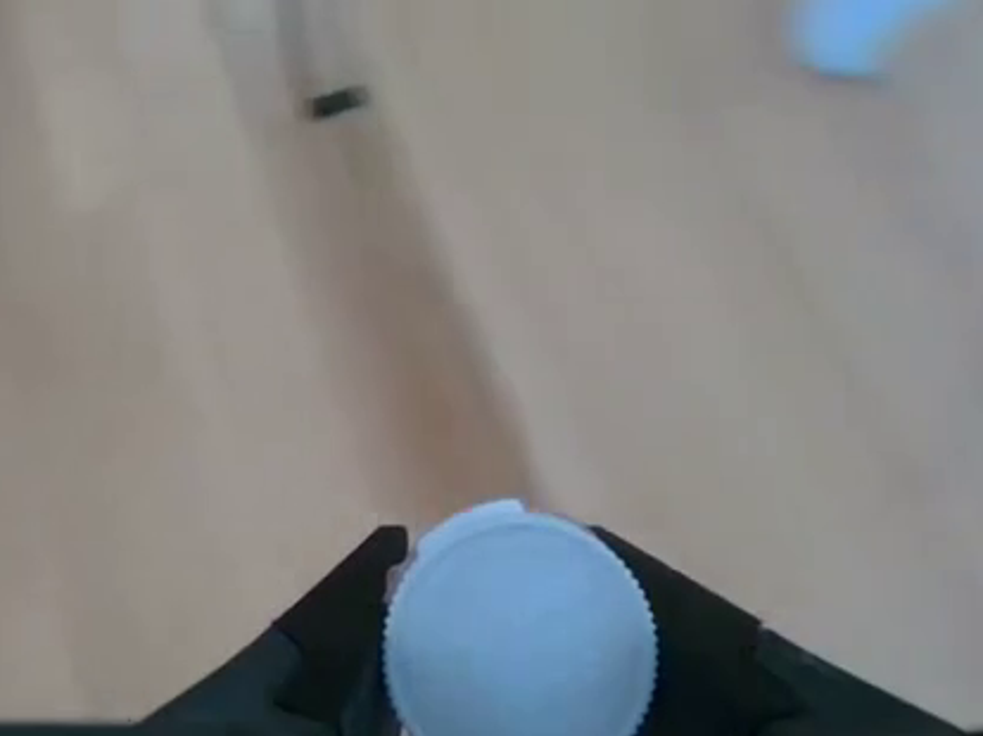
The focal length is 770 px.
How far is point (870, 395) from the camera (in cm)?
20.0
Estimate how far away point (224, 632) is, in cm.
32.2
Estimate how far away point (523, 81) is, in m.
0.224
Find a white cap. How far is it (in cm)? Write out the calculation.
Pixel: (518, 630)
Edges: (391, 602), (647, 704)
Apparent span = sqrt((647 - 391)^2 + (704 - 602)^2) = 276 px
Actual span: about 2.7 cm
Distance from the camera = focal length * actual span / apparent span = 770 * 2.7 / 276 = 7.5 cm
